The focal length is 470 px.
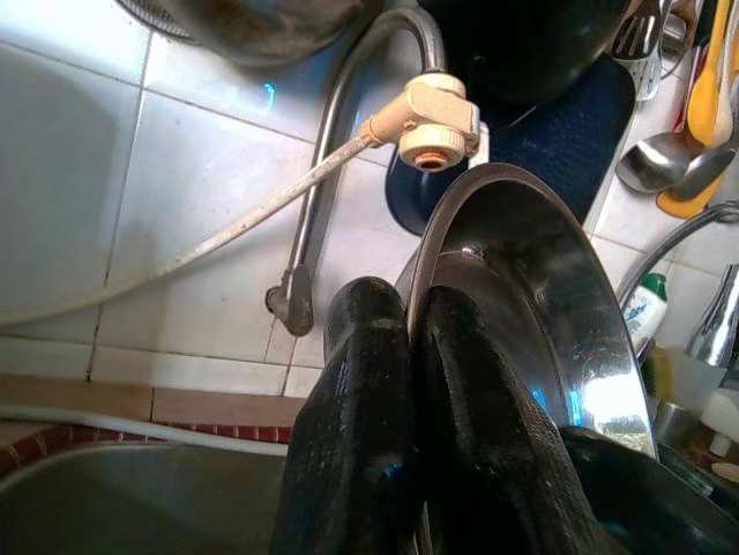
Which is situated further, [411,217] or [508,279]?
[411,217]

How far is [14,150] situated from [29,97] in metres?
0.044

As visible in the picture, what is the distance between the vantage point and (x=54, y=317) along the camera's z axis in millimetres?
403

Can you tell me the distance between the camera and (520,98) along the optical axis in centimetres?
41.4

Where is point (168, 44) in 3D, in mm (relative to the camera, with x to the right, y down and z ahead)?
(-177, -199, 393)

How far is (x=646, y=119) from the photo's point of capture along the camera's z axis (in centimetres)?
60.8

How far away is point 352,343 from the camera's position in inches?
2.87

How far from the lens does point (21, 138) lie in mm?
367

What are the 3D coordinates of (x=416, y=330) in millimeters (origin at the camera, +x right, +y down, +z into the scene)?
(8, 10, 89)

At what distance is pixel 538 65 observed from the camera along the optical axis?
15.33 inches

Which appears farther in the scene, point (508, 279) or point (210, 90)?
point (210, 90)

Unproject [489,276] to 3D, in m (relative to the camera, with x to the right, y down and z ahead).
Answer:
(0.051, 0.000, 0.204)

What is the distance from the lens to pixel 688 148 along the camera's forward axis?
0.594 metres

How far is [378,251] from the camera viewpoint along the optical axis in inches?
20.39

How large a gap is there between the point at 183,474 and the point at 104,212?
238 millimetres

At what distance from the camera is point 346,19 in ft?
1.119

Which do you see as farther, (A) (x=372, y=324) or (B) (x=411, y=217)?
(B) (x=411, y=217)

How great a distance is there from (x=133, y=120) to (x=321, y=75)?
17.6 cm

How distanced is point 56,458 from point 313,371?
0.249 meters

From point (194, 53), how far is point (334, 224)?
0.663ft

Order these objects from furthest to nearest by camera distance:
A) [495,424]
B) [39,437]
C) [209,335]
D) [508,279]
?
[209,335] → [39,437] → [508,279] → [495,424]

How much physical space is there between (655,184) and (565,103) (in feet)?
0.705

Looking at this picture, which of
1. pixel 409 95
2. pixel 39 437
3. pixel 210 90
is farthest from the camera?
pixel 210 90
